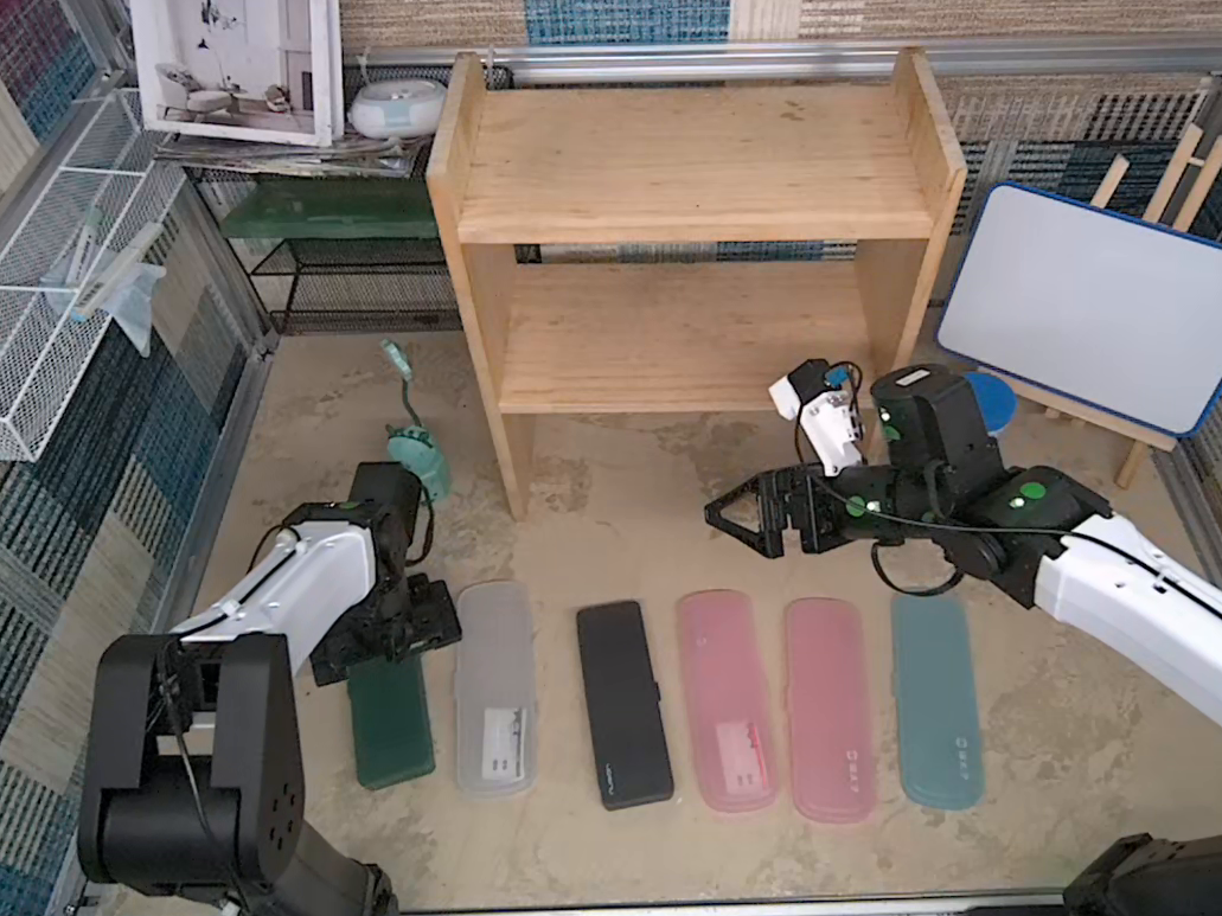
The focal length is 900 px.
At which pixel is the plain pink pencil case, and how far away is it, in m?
(827, 681), 0.910 m
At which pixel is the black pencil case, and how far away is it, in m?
(628, 726), 0.864 m
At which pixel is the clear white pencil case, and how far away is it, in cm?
(496, 696), 89.4 cm
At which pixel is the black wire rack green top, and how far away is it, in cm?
(318, 250), 116.5 cm
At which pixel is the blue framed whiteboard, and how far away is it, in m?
(1038, 266), 0.969 m
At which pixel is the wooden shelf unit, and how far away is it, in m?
(611, 248), 1.191 m
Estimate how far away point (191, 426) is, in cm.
111.1
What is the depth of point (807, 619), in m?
0.954
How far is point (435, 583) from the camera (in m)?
0.885
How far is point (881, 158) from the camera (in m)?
0.760
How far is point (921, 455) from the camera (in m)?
0.621
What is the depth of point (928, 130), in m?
0.698
